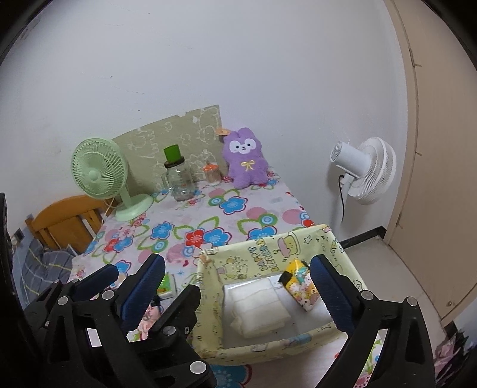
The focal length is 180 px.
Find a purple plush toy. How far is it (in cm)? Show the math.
Pixel: (242, 148)
Opposite edges: (228, 163), (261, 152)
Size in pixels = √((261 − 228)² + (163 − 152)²) = 35 px
Actual size ≈ 12.3 cm
Distance from the camera = focal length × actual size / size in pixels = 180 × 12.3 / 35 = 63.3 cm
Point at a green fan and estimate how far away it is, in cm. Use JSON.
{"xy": [98, 162], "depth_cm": 42.4}
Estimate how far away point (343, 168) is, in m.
0.62
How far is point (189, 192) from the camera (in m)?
0.62
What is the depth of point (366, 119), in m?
0.66
